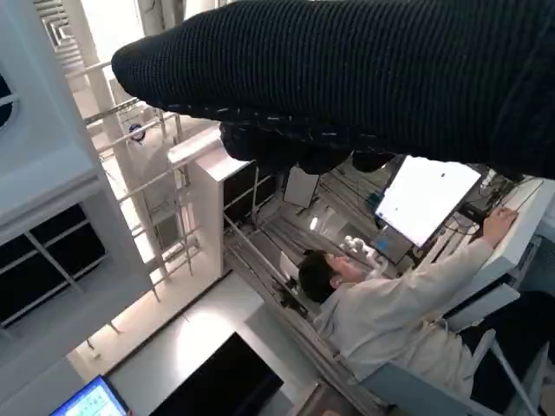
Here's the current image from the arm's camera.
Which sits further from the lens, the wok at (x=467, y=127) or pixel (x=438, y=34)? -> No wok in view
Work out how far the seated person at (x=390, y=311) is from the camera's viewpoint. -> 1061 mm
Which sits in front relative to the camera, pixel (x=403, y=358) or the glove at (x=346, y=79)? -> The glove at (x=346, y=79)
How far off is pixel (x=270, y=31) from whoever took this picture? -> 67 mm
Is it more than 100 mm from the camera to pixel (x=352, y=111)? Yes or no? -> No
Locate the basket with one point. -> Not in this picture
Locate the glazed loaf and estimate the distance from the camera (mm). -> Not in frame
